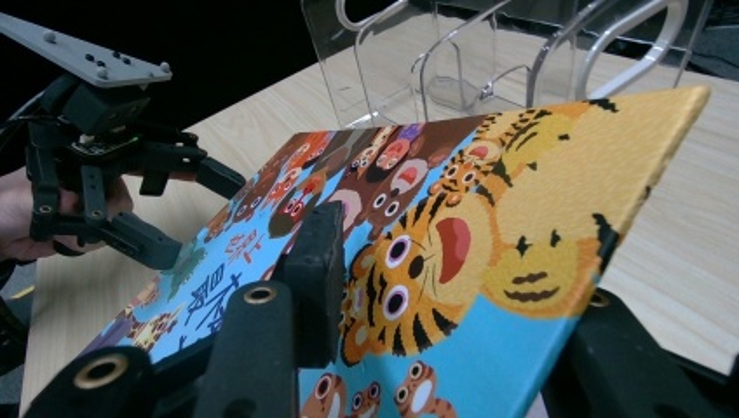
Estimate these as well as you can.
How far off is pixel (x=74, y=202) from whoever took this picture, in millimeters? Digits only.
230

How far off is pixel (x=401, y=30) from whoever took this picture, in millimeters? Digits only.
301

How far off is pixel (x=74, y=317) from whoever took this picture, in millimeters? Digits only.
304

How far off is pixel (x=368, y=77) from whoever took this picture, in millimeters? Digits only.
298

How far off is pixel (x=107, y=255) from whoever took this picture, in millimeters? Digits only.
350

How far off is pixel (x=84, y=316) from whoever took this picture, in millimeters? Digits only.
303

